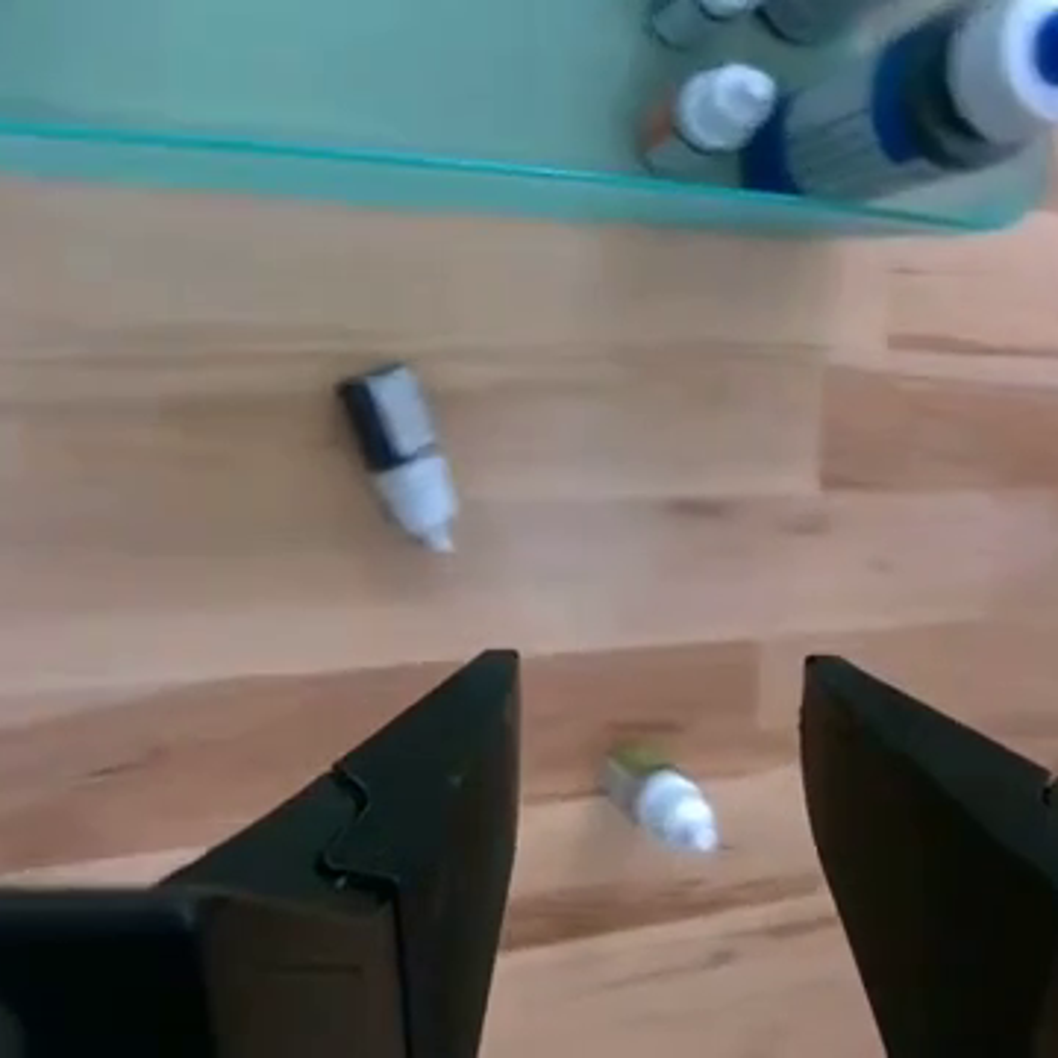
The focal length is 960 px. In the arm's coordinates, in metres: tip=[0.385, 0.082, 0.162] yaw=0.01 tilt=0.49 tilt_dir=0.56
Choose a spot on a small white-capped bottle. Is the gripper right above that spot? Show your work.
Small white-capped bottle: at (650, 792)
Spot straight below the gripper: (387, 557)
Gap right in the image ≈ 0.061 m
Gap up in the image ≈ -0.062 m
Image right, in the arm's axes = (cos(yaw), sin(yaw)) = (cos(0.01), sin(0.01)) = (1.000, 0.010)
Image up, in the arm's axes = (-sin(yaw), cos(yaw)) = (-0.010, 1.000)
Move = gap right × image right + gap up × image up = 0.061 × (1.000, 0.010) + (-0.062) × (-0.010, 1.000) = (0.062, -0.061) m
Goal = tip + move = (0.385, 0.082) + (0.062, -0.061) = (0.447, 0.021) m
Distance to move = √(0.062² + (-0.061)²) = 0.087 m
Lined up (within 0.02 m)? 0.087 ≥ 0.02, so no
